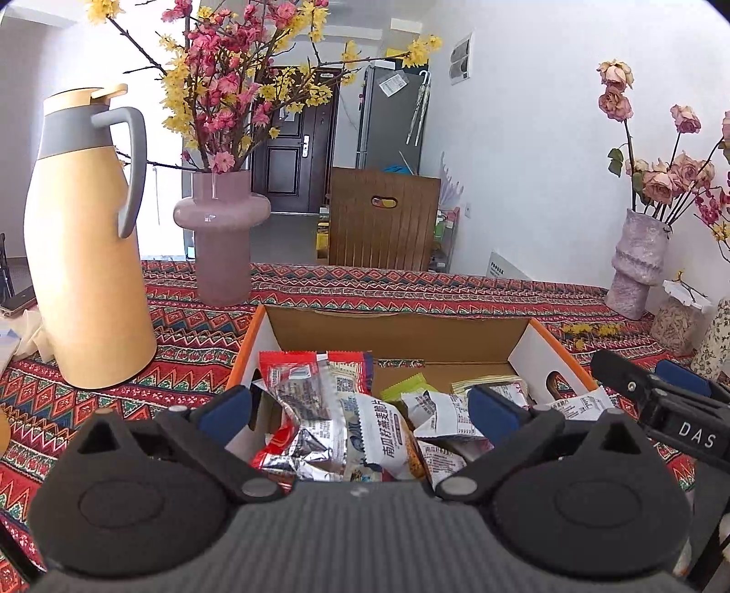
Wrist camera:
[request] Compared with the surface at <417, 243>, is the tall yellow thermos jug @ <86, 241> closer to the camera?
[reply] Yes
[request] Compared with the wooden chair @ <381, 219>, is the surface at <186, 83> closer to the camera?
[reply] Yes
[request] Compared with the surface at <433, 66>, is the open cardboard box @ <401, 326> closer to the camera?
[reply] Yes
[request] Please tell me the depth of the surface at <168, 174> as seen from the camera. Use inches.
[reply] 88.6 in
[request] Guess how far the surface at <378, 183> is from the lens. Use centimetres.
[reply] 116.0 cm
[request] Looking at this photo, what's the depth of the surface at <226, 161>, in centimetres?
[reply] 37.7 cm
